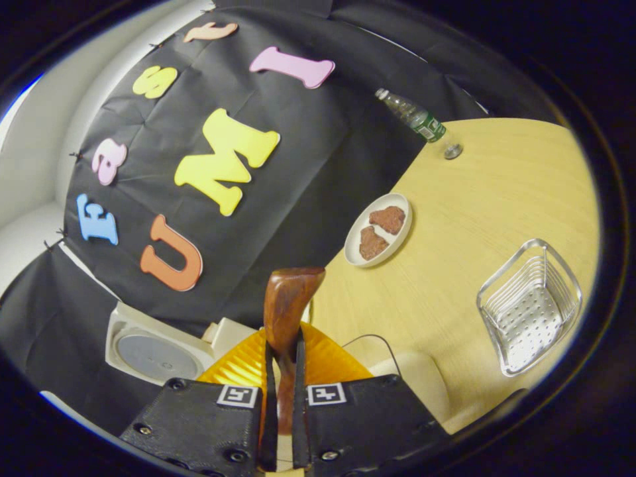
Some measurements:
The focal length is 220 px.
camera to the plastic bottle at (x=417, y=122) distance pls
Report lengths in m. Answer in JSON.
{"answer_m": 0.351}
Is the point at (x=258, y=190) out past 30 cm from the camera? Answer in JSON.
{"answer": true}
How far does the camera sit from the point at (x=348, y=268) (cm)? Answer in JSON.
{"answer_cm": 57.0}
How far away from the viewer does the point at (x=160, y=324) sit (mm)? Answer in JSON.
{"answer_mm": 257}
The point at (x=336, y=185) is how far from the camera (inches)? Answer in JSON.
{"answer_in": 26.4}
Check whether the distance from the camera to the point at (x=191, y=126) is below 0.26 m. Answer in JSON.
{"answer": false}
